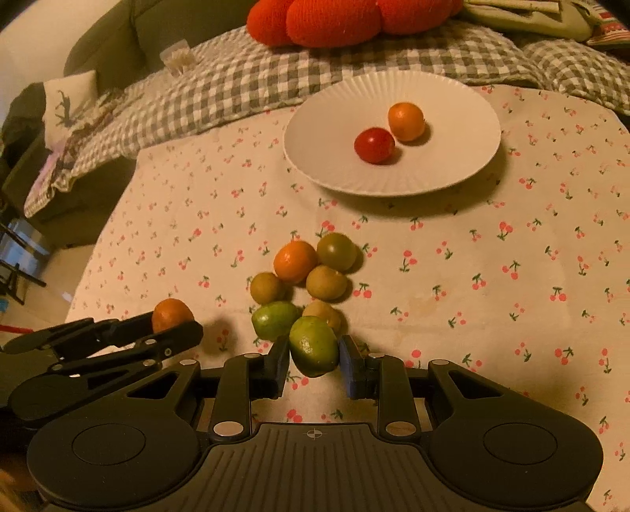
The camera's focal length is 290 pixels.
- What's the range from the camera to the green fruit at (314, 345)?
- 132mm
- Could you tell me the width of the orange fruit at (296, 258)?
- 28mm
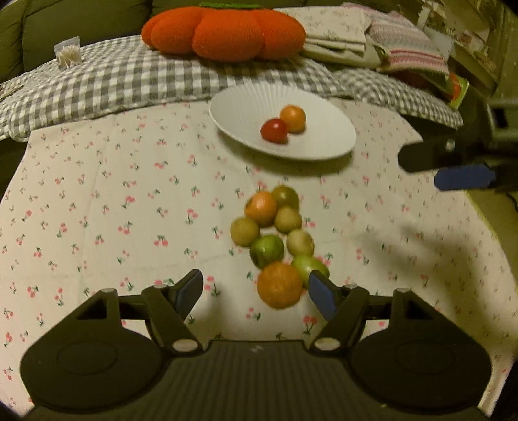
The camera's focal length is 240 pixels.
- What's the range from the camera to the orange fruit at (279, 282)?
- 181mm
